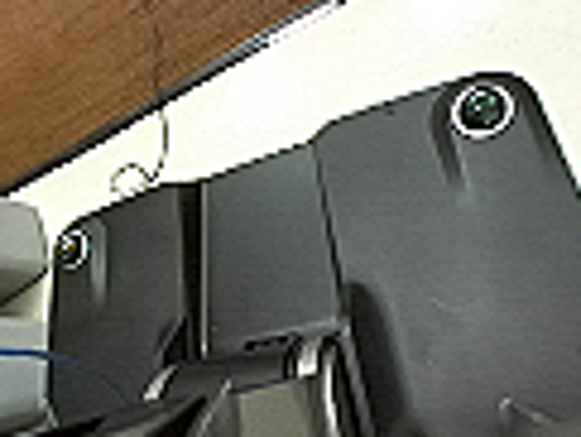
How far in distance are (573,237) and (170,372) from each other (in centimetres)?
37.8

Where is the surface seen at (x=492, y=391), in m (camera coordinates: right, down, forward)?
(0.170, 0.146, 0.363)

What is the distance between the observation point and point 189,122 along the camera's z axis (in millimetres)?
884

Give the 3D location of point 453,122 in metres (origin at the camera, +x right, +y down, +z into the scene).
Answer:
(0.160, -0.094, 0.424)

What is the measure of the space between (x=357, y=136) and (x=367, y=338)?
21.2cm

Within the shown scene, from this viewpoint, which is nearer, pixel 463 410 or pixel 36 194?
pixel 463 410

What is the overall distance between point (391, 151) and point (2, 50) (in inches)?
48.81

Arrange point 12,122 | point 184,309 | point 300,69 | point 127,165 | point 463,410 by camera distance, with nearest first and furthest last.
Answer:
point 463,410 < point 184,309 < point 300,69 < point 127,165 < point 12,122

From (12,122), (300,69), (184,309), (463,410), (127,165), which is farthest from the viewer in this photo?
(12,122)

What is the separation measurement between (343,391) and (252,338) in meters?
0.161

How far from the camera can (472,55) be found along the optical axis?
2.232ft

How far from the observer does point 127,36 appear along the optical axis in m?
1.032

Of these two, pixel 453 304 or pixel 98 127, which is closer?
pixel 453 304

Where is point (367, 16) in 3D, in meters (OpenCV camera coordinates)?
(0.136, -0.357, 0.766)

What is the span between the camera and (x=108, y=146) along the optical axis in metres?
0.985

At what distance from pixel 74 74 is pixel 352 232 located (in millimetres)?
966

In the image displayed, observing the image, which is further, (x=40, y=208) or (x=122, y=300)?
(x=40, y=208)

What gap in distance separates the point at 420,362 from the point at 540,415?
0.098 metres

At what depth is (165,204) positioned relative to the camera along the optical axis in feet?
1.850

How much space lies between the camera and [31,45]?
1.177 meters

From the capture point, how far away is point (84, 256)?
0.588 metres

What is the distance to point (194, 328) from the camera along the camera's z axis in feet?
1.680

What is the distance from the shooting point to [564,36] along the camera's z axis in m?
0.637
